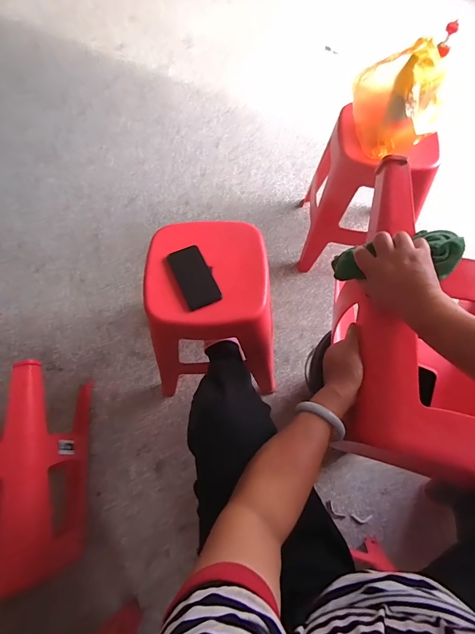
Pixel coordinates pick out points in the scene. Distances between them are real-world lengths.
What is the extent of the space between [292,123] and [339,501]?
1.62 meters

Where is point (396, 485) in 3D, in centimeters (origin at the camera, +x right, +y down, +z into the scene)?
(46.7, 49.5, 100.6)

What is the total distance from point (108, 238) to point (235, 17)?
172.6cm

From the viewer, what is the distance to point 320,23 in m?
2.06

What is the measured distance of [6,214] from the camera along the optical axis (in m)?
1.42

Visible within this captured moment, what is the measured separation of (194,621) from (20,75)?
2.45 metres

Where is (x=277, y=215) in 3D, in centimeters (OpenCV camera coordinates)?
(17.2, -43.2, 146.3)

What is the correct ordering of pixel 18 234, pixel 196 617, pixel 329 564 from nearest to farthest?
1. pixel 196 617
2. pixel 329 564
3. pixel 18 234

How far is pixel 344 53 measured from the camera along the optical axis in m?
1.92

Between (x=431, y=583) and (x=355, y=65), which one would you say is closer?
(x=431, y=583)

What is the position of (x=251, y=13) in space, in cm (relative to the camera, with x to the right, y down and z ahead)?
(8.6, -184.1, 208.5)

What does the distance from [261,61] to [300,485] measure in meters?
2.24

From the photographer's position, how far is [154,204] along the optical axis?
1.44m

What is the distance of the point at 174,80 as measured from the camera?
5.734 feet

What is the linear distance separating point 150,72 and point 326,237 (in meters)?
1.41

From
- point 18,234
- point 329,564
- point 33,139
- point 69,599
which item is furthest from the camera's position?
point 33,139

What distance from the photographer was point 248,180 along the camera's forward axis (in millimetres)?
1532

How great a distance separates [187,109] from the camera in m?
1.66

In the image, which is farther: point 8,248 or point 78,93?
point 78,93

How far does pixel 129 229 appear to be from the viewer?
54.10 inches

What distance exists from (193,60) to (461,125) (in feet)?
5.46

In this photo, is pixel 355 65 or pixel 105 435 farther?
pixel 355 65

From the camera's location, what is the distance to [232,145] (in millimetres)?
1603
